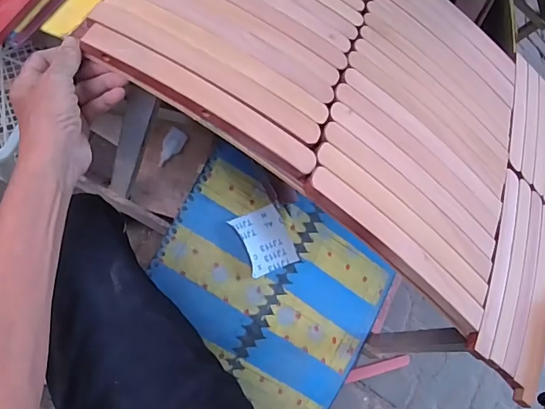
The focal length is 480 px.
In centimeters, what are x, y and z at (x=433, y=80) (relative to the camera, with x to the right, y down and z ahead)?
(19.5, -14.7, 52.2)

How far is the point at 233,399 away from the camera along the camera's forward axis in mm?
503

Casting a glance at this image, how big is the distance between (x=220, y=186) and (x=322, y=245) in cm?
20.0

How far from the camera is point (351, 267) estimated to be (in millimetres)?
827

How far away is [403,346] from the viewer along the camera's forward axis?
2.498ft

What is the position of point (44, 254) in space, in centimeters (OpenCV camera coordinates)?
(-16.5, 3.4, 31.7)

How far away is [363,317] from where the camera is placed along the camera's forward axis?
2.678ft

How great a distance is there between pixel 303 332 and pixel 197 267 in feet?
0.692

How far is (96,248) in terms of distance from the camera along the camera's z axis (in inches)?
16.43

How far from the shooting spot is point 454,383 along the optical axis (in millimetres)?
1121

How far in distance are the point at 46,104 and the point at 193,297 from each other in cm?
45.7

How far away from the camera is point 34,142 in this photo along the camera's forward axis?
0.325m

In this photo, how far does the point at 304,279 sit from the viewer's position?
31.14 inches

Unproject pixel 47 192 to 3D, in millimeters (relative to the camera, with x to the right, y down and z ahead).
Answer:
(-164, -13, 324)

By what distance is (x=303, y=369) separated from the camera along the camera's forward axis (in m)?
0.767
